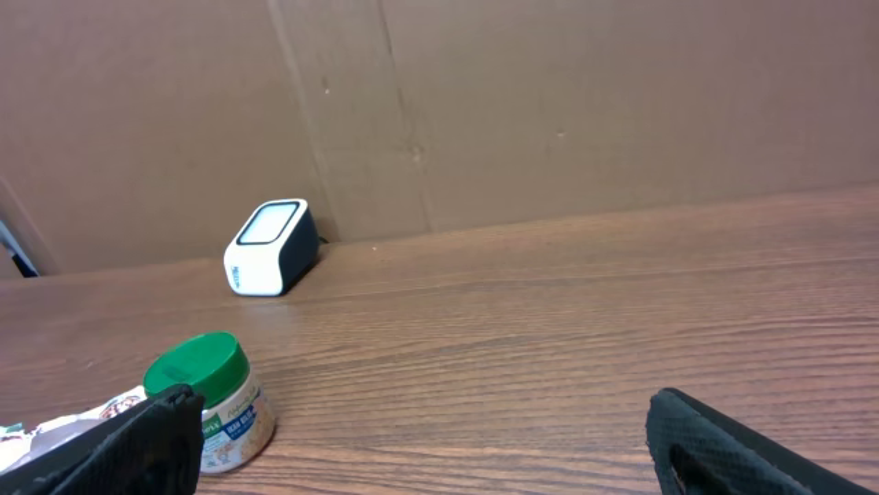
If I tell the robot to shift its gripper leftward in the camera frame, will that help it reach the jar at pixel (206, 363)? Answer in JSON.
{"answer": "yes"}

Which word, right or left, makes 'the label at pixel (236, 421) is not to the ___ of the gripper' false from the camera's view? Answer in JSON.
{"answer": "left"}

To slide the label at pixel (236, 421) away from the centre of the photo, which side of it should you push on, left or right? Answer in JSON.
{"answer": "right"}

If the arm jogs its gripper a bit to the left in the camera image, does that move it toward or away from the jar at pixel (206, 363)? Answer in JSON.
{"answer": "toward"}

